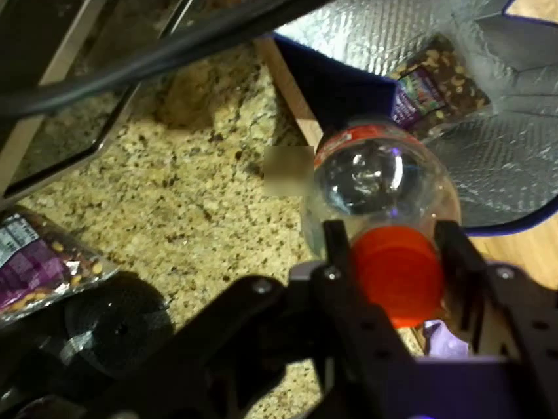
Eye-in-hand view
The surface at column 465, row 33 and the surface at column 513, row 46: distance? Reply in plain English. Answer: Around 7.3 cm.
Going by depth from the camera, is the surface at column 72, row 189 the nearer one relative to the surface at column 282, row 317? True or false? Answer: false
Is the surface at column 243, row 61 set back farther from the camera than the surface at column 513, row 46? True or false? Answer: false
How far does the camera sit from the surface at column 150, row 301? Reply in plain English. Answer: The surface at column 150, row 301 sits about 59.6 cm away.
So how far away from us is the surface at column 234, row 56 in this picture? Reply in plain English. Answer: It's roughly 53.7 cm from the lens.
